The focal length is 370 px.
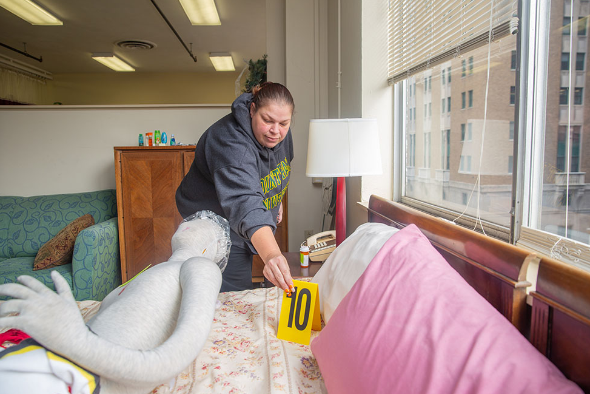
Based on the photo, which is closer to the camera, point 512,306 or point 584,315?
point 584,315

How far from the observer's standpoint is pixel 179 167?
3099mm

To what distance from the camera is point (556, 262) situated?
68cm

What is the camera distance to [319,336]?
1.00 metres

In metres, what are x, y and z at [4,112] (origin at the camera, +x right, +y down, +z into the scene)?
(-2.74, -0.80, 3.54)

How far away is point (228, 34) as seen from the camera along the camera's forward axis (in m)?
5.75

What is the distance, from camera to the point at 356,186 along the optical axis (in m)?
2.18

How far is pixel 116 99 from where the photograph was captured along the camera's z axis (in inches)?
329

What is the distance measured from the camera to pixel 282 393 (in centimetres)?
88

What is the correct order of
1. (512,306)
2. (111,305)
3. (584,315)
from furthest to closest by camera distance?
1. (111,305)
2. (512,306)
3. (584,315)

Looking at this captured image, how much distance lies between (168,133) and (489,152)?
308cm

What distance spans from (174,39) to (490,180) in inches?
230

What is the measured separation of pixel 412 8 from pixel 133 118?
2.83 meters

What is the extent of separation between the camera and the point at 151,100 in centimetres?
842

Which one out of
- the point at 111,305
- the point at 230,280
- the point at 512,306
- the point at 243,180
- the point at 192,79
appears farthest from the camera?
the point at 192,79

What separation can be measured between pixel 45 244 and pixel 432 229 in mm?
2833

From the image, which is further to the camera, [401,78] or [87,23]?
[87,23]

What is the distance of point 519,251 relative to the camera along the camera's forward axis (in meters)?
0.74

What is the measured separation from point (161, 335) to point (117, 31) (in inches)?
231

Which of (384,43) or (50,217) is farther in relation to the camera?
(50,217)

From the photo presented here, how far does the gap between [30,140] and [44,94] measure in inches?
221

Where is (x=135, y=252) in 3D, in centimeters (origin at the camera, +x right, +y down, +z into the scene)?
(-132, 46, 309)

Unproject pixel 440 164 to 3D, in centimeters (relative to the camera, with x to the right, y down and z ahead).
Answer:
(63, -14, 162)
